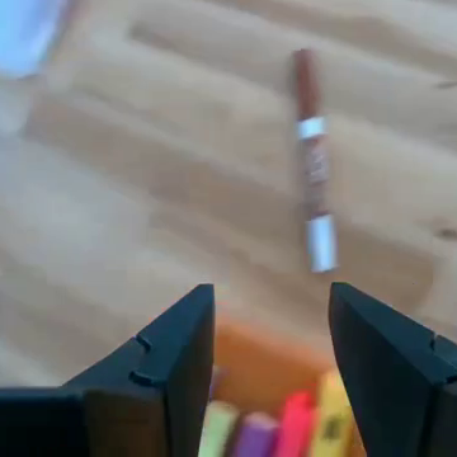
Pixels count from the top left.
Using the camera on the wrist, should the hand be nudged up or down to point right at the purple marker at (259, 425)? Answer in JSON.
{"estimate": "down"}
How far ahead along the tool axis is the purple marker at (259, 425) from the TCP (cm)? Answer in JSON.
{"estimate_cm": 8}
